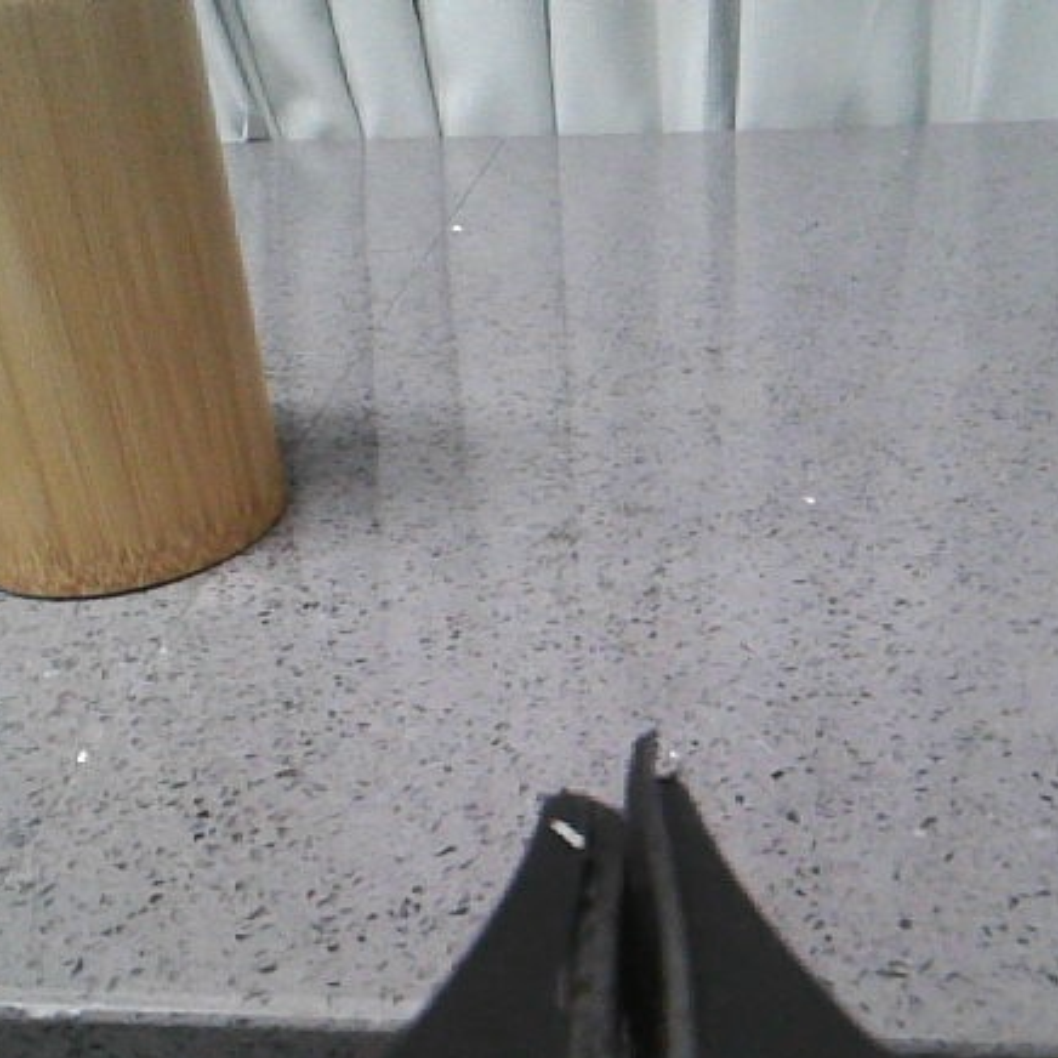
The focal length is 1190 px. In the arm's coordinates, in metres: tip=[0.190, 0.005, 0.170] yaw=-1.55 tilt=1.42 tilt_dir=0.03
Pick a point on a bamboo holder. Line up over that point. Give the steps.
Bamboo holder: at (71, 282)
Spot straight below the gripper: below the picture
Gap right in the picture ≈ -0.112 m
Gap up in the picture ≈ 0.159 m
Picture right, in the arm's axes = (cos(yaw), sin(yaw)) = (cos(-1.55), sin(-1.55)) = (0.021, -1.000)
Picture up, in the arm's axes = (-sin(yaw), cos(yaw)) = (1.000, 0.021)
Move = gap right · picture right + gap up · picture up = -0.112 · (0.021, -1.000) + 0.159 · (1.000, 0.021) = (0.157, 0.115) m
Goal = tip + move = (0.190, 0.005) + (0.157, 0.115) = (0.347, 0.120) m
Length of the move = √(0.157² + 0.115²) = 0.195 m
Lined up to begin with (within 0.02 m)? 0.195 ≥ 0.02, so no
